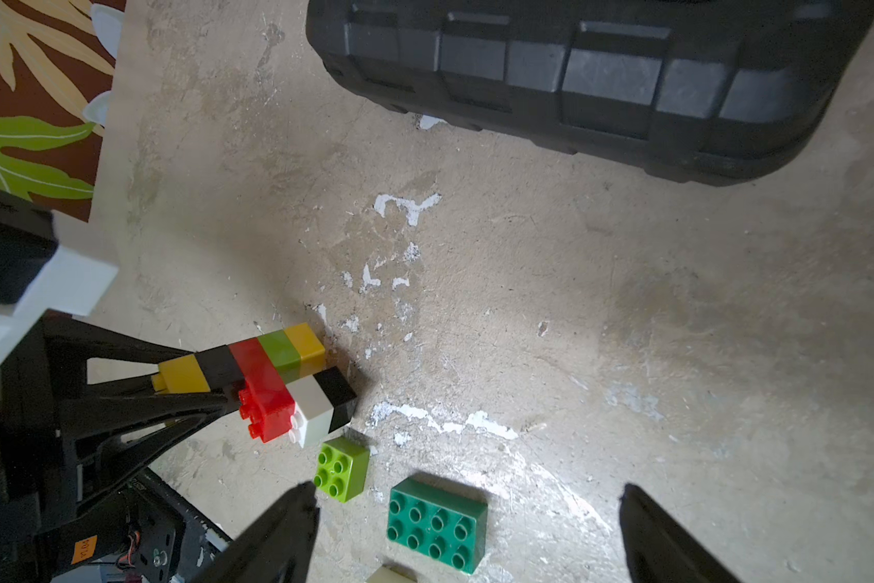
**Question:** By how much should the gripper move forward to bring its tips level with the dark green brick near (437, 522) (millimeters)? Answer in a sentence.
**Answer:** The gripper's remaining advance to be level with the dark green brick near (437, 522) is 76 mm.

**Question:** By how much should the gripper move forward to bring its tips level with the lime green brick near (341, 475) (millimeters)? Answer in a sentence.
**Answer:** The gripper's remaining advance to be level with the lime green brick near (341, 475) is 113 mm.

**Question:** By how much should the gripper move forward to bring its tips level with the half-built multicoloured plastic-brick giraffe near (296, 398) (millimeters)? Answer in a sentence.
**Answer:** The gripper's remaining advance to be level with the half-built multicoloured plastic-brick giraffe near (296, 398) is 124 mm.

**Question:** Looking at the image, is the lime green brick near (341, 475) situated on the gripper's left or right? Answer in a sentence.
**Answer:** The side of the gripper that the lime green brick near (341, 475) is on is the left.

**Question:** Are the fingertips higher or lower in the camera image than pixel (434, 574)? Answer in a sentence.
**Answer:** In the camera image, the fingertips appear higher than pixel (434, 574).

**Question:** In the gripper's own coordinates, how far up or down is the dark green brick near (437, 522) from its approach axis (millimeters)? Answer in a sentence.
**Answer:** For the arm to point straight at the dark green brick near (437, 522), its up/down shift in the gripper's frame is 122 mm down.

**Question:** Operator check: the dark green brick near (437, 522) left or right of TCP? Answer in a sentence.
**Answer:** To reach the dark green brick near (437, 522), the hand has to go left.

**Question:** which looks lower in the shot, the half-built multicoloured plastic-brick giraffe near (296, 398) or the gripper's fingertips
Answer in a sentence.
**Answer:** In the shot, the gripper's fingertips appear lower than the half-built multicoloured plastic-brick giraffe near (296, 398).

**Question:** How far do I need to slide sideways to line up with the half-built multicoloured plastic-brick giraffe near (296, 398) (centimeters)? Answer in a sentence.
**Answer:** To line the gripper up with the half-built multicoloured plastic-brick giraffe near (296, 398), it needs to move 11.4 cm to the left.

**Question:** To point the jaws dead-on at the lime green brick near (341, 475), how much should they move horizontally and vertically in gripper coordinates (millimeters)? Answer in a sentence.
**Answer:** In the gripper's frame, pointing the fingers straight at the lime green brick near (341, 475) calls for a shift of 89 mm to the left and 127 mm down.

